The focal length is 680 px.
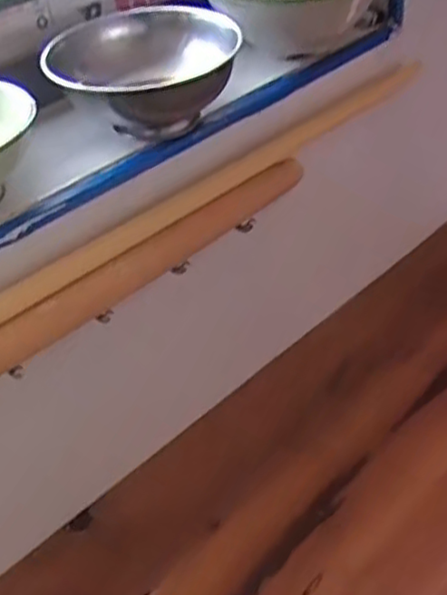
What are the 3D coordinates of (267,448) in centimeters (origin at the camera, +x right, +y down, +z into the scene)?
(4.5, 15.5, 67.5)

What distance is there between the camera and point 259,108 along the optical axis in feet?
1.962

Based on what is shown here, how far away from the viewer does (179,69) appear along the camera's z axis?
0.558 metres

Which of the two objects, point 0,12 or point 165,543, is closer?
point 0,12

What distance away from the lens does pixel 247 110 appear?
23.32 inches

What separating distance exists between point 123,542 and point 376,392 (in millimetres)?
314

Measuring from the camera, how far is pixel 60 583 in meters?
0.597

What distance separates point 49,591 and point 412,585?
1.062ft

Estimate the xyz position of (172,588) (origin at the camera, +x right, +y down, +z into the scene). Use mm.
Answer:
(-44, 254, 566)

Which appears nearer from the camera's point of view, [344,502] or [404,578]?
[404,578]

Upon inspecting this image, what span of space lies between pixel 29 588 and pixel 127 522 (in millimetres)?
105

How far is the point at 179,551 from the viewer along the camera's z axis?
63.7cm

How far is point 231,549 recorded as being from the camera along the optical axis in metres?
0.604

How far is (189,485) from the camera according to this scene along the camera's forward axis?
2.166 ft

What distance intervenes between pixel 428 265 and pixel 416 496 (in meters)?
0.325

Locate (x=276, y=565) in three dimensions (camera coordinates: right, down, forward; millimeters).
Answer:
(48, 241, 583)

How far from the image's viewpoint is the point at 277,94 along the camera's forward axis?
0.601 metres

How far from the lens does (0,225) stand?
472 millimetres

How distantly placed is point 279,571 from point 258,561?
24 millimetres

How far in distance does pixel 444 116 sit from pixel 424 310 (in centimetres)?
34.6
